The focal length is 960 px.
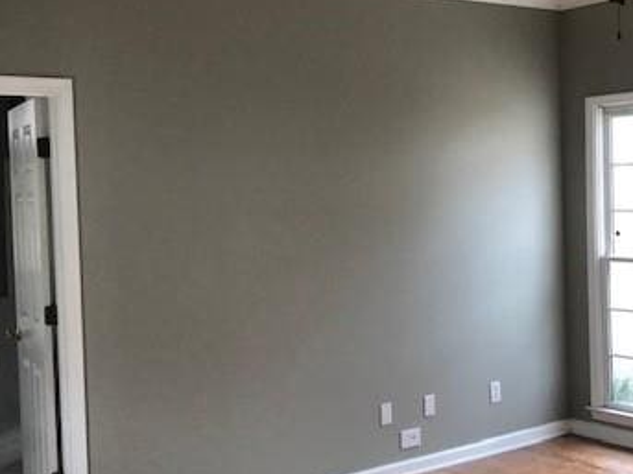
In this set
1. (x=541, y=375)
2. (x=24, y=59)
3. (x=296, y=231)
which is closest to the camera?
(x=24, y=59)

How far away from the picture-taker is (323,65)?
481 centimetres

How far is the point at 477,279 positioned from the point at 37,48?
8.85ft

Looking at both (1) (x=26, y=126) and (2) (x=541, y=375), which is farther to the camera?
(2) (x=541, y=375)

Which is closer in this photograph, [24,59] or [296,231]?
[24,59]

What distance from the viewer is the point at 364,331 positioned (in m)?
5.00

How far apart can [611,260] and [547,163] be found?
70 centimetres

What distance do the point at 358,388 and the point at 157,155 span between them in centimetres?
161

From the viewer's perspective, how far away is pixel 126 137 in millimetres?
4256

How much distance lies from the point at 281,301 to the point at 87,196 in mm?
1085

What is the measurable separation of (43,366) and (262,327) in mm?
1009

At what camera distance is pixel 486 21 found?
5434mm

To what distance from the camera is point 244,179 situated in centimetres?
458

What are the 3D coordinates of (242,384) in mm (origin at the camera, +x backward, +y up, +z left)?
(-4607, -700, 347)

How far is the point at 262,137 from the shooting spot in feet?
15.2

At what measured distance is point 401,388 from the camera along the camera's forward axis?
5140mm

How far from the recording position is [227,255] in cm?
454

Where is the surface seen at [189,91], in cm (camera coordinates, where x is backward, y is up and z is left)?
(-441, 67, 58)

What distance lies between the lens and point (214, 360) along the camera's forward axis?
4.52m

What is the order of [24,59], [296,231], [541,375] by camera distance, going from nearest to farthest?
[24,59], [296,231], [541,375]

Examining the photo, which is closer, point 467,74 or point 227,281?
point 227,281

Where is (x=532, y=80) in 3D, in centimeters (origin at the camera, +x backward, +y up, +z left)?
(-566, 94, -130)

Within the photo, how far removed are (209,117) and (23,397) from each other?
1617 millimetres
